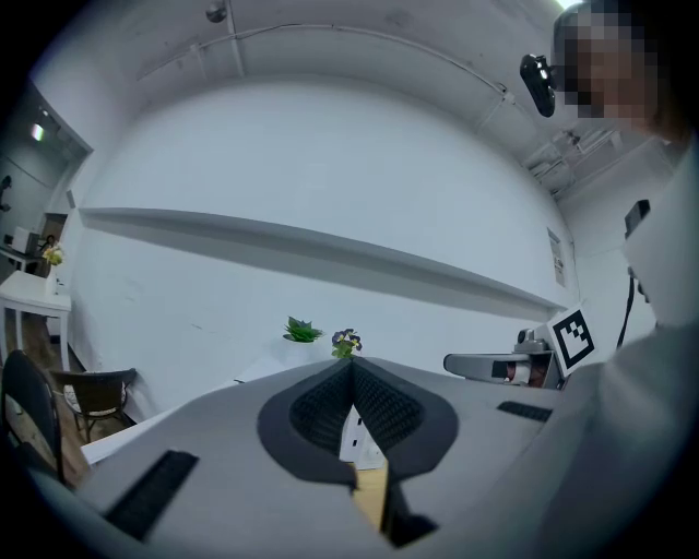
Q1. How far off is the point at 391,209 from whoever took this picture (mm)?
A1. 650

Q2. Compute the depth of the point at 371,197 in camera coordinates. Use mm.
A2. 648

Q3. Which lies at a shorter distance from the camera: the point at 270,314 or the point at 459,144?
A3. point at 270,314

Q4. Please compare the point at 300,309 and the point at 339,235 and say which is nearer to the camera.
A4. point at 339,235

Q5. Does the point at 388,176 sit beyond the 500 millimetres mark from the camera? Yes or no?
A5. yes

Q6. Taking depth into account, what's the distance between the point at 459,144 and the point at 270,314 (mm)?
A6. 1613

